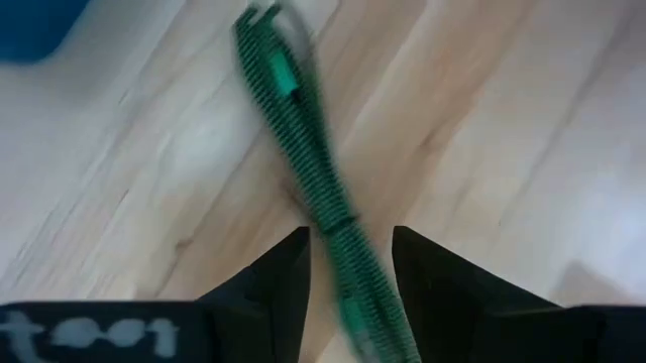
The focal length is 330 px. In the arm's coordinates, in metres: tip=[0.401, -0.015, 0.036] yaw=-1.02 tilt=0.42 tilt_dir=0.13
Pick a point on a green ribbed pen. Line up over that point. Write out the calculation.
Green ribbed pen: pixel (314, 175)
Going straight down, the gripper lands at: (337, 232)
Offset right in the picture ≈ -0.010 m
Offset up in the picture ≈ 0.024 m
Picture right, in the arm's axes = (cos(yaw), sin(yaw)) = (cos(-1.02), sin(-1.02)) = (0.523, -0.852)
Picture up, in the arm's axes = (-sin(yaw), cos(yaw)) = (0.852, 0.523)
Move = offset right · picture right + offset up · picture up = -0.010 · (0.523, -0.852) + 0.024 · (0.852, 0.523) = (0.015, 0.021) m
Target = tip + move = (0.401, -0.015) + (0.015, 0.021) = (0.416, 0.006) m
Length of the move = √(0.015² + 0.021²) = 0.026 m
Already lined up (within 0.02 m)? 0.026 ≥ 0.02, so no
